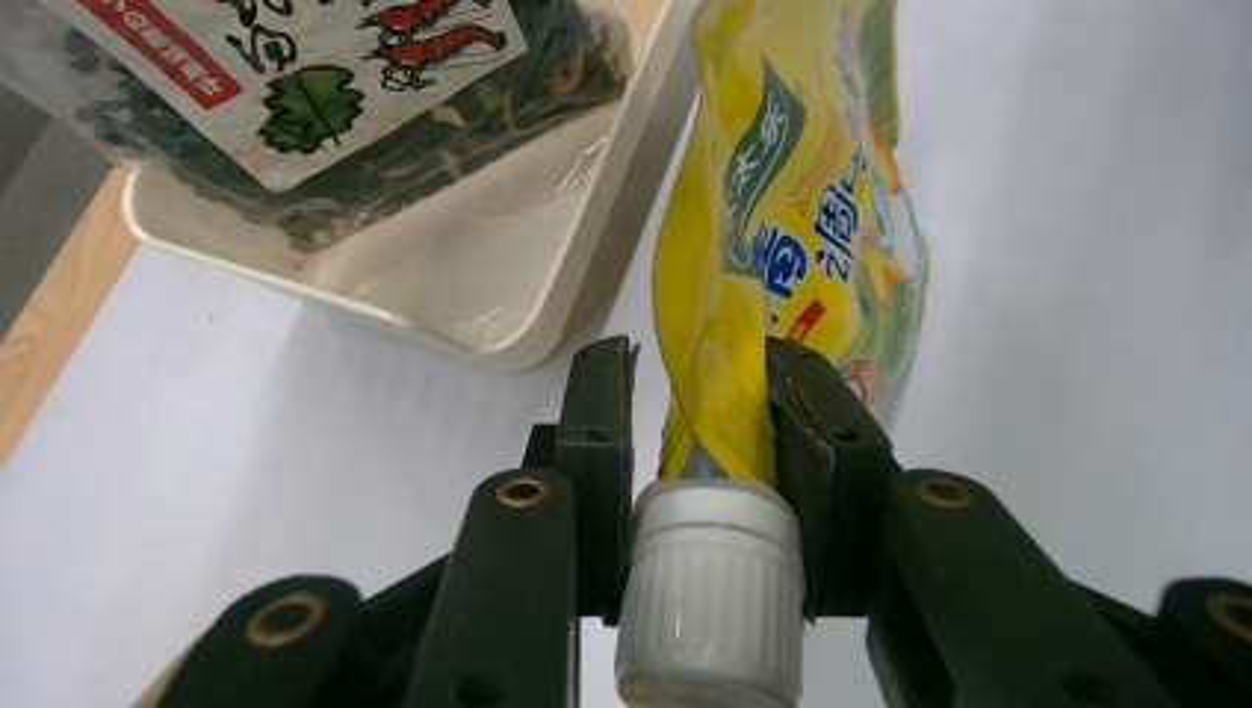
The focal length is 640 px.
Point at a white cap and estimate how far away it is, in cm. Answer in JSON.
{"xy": [710, 626], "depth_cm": 7.1}
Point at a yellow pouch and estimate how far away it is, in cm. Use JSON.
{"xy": [789, 249], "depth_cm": 10.9}
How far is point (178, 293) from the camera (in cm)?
31.3
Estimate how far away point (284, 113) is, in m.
0.20
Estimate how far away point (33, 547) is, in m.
0.29
